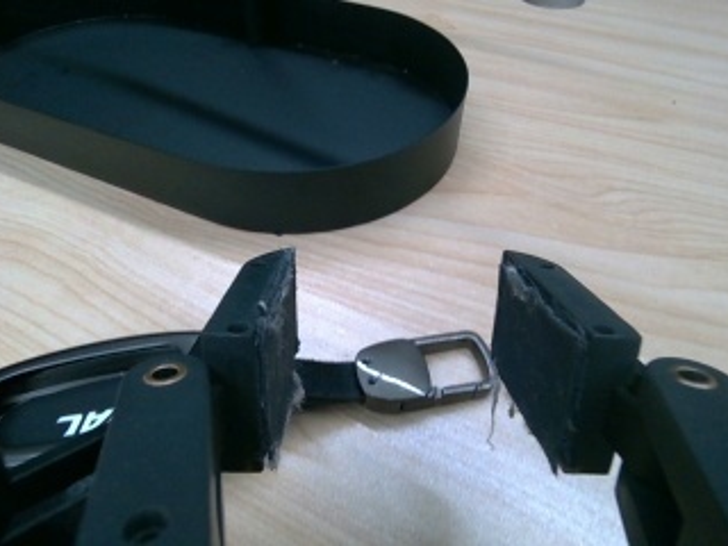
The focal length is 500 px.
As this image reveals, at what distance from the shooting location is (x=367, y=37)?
27.5 centimetres

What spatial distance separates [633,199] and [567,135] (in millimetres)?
51

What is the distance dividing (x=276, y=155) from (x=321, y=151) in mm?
21

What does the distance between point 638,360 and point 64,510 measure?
8.0 centimetres

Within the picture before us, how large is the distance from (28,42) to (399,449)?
0.338 m

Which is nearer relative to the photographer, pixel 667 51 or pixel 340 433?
pixel 340 433

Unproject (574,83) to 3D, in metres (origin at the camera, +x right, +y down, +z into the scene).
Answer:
(0.119, -0.107, 0.279)

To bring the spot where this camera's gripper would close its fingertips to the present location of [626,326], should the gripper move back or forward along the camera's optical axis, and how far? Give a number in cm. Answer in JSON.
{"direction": "back", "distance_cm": 3.8}

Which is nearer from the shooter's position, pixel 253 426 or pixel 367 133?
pixel 253 426

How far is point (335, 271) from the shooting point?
0.592ft

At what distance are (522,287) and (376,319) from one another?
79 millimetres

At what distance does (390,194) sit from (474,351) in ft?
0.230

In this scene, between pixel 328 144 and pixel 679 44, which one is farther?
pixel 679 44

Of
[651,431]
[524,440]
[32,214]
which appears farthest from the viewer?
[32,214]

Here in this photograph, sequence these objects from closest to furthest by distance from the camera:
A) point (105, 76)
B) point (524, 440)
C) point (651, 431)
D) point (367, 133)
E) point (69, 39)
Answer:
point (651, 431), point (524, 440), point (367, 133), point (105, 76), point (69, 39)

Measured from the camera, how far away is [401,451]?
0.136 m

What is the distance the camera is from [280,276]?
9.4 centimetres

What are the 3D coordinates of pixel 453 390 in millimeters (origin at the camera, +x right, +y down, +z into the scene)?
(26, 34, 144)

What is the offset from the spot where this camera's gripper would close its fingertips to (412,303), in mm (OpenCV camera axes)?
(10, 4, 59)

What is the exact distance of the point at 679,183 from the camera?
0.218 m

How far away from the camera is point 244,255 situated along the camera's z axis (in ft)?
0.608

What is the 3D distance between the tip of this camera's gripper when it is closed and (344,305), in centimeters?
5.9

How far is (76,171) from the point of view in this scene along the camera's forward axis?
21.9 cm

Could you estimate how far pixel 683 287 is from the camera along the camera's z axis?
0.580 ft

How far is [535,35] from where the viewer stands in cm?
32.1

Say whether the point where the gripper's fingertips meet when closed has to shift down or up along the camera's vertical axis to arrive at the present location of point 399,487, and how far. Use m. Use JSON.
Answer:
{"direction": "down", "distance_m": 0.050}

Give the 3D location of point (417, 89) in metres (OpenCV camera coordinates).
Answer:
(0.028, -0.098, 0.264)
